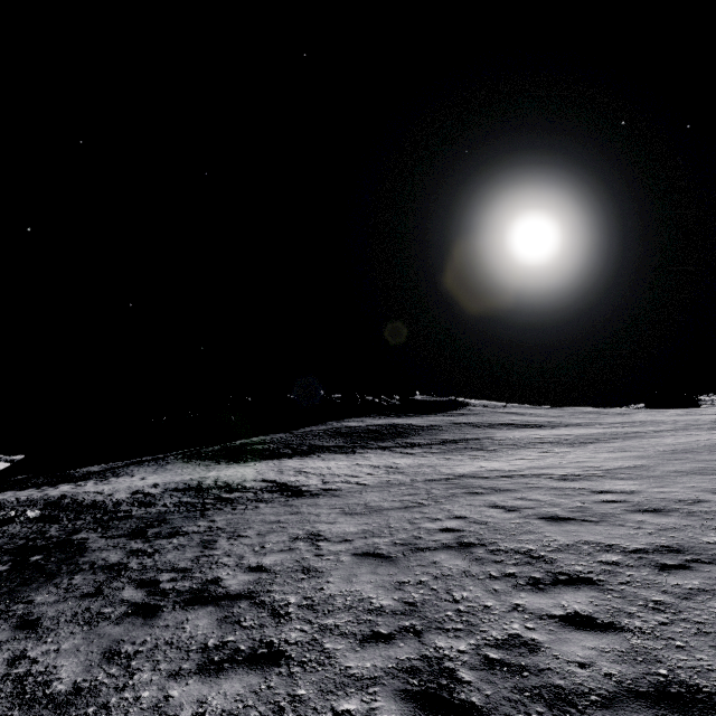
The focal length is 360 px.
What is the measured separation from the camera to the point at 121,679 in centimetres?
433

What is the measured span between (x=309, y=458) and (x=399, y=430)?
55.6 feet

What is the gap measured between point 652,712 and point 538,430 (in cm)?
4168

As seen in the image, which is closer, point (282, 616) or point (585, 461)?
point (282, 616)

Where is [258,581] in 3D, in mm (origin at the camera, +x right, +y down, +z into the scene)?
(-1844, 4157, 6668)

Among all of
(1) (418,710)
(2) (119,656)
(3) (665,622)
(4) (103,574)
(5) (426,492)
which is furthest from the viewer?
(5) (426,492)

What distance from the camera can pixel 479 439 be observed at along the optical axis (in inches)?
1361

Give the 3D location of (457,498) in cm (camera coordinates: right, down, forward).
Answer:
(309, 438, 1116)

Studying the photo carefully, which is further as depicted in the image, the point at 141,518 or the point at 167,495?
the point at 167,495

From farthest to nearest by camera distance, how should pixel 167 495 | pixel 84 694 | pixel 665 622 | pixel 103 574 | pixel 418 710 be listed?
pixel 167 495 > pixel 103 574 > pixel 84 694 > pixel 665 622 > pixel 418 710

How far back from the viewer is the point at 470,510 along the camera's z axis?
9367mm

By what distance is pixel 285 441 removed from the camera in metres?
44.3

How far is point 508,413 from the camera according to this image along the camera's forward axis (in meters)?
67.1

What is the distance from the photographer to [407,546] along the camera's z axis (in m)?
7.24

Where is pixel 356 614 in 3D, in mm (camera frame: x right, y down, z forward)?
(-23, 3474, 4844)

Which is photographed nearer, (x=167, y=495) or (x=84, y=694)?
(x=84, y=694)

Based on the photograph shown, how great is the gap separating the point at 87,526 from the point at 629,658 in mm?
19571

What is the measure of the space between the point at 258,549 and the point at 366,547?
9.39 ft

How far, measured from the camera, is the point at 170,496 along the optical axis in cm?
2039

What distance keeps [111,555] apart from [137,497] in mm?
12047

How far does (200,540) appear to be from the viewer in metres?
10.5

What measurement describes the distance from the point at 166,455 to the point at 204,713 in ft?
152

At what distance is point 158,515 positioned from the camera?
15930 mm
